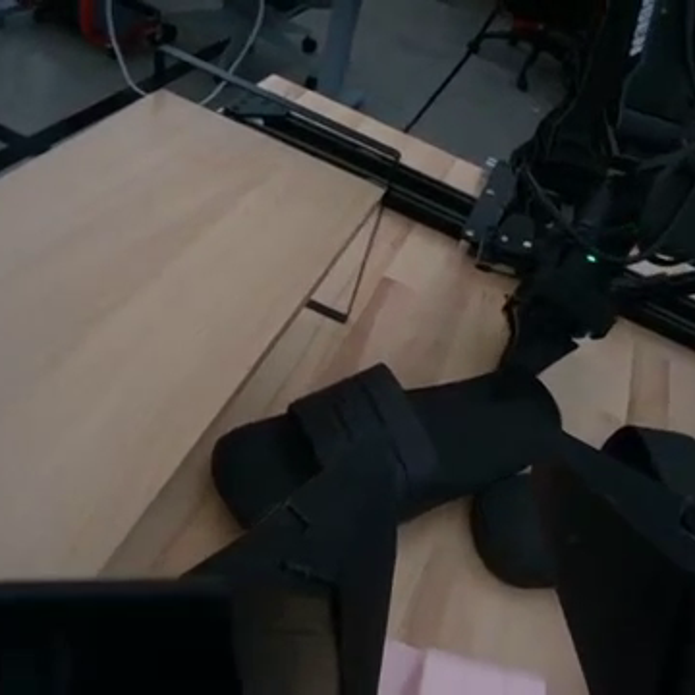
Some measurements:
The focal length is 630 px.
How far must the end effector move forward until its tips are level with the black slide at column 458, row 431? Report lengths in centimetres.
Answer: Roughly 34.9 cm ahead of the tips.
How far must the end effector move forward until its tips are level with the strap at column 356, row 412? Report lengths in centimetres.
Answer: Roughly 31.2 cm ahead of the tips.
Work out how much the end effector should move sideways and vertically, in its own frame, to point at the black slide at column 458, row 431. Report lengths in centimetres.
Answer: Go 2.7 cm right and 17.2 cm down.
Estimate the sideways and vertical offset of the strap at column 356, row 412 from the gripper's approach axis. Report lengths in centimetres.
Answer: Shift 5.0 cm left and 13.8 cm down.
